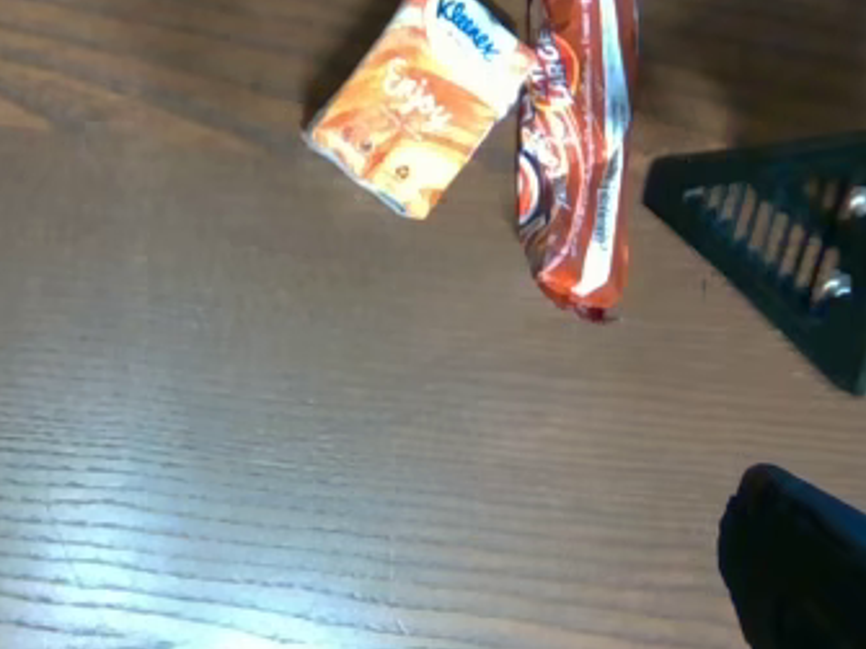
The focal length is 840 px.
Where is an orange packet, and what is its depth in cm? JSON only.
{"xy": [430, 89], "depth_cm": 29.0}
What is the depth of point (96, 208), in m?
0.305
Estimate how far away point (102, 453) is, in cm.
30.4
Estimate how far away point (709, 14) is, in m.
0.338
